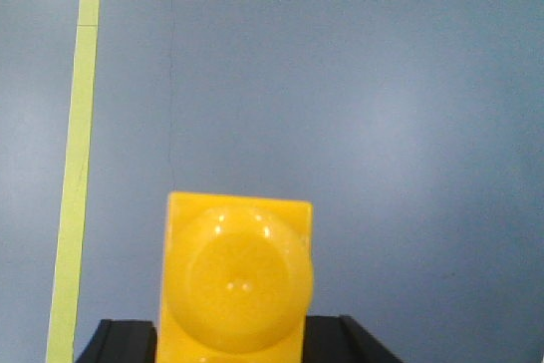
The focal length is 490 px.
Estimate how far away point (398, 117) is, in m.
1.313
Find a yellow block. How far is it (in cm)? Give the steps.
Location: (237, 263)
Endpoints: (160, 334), (301, 345)
Size in the image = √((301 − 160)² + (345 − 334)²) = 141 px
True size ≈ 3.1 cm
Depth = focal length × true size ÷ size in the image = 490 × 3.1 ÷ 141 = 10.8 cm
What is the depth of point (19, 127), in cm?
121.7
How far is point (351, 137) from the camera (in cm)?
127.8
